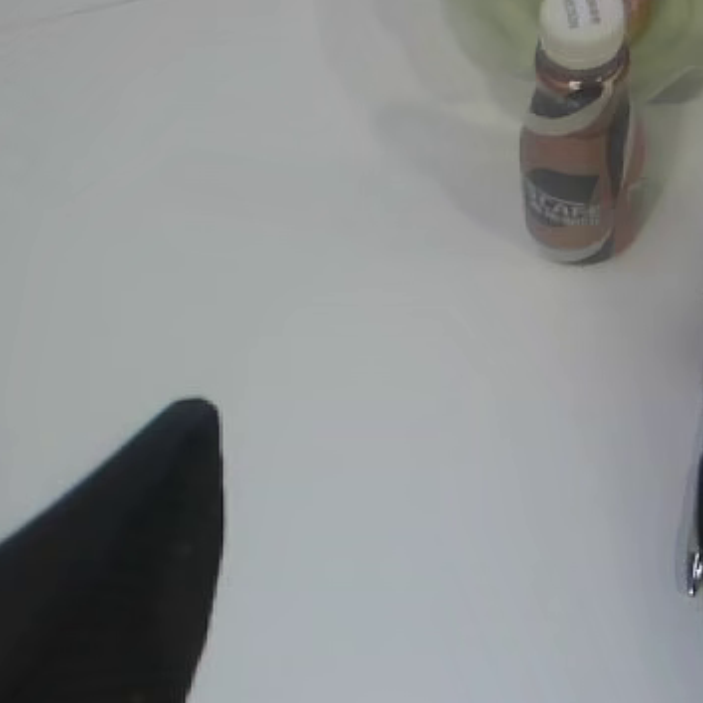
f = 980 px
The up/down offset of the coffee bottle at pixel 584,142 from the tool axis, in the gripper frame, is 46mm down.
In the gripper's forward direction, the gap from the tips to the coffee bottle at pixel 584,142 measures 285mm.
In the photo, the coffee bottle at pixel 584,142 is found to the right of the gripper.
